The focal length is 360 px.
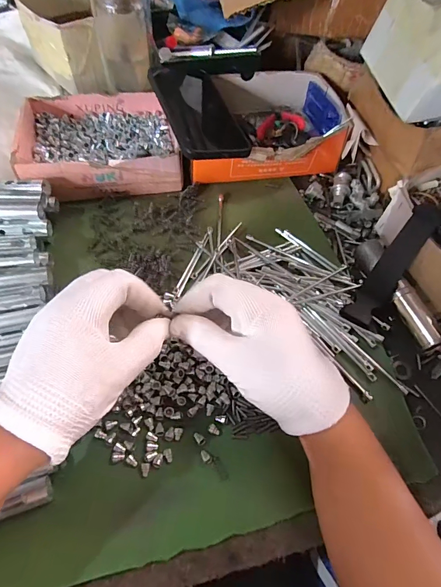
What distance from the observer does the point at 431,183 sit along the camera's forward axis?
0.37 m

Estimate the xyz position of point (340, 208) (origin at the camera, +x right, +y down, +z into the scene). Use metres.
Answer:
(0.144, -0.101, 0.429)

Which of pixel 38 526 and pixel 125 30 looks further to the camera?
pixel 125 30

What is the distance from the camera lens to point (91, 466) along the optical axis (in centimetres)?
27.6

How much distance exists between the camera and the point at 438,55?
11.72 inches

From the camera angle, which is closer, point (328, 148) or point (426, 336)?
point (426, 336)

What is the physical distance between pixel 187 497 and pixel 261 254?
23.5 cm

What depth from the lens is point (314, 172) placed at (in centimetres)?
45.7

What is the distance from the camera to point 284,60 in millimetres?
552

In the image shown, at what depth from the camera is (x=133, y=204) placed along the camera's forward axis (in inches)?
16.00

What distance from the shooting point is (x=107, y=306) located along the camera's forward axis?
22.0 cm

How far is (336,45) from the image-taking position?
1.691 ft

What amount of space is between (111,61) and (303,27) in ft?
0.80

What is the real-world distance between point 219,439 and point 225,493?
38 mm

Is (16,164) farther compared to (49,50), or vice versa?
(49,50)

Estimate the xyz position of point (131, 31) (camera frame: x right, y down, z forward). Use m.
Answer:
(-0.105, -0.309, 0.423)

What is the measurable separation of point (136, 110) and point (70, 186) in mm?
150

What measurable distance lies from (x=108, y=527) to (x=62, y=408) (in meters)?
0.12

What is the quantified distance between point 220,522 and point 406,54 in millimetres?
426

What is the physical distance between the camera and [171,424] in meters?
0.29

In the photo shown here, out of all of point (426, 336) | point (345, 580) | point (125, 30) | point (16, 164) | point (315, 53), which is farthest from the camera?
point (315, 53)

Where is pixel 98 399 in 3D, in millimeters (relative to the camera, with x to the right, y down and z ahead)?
(-68, 59, 202)

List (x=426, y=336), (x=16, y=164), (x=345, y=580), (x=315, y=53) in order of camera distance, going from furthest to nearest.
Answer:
1. (x=315, y=53)
2. (x=16, y=164)
3. (x=426, y=336)
4. (x=345, y=580)
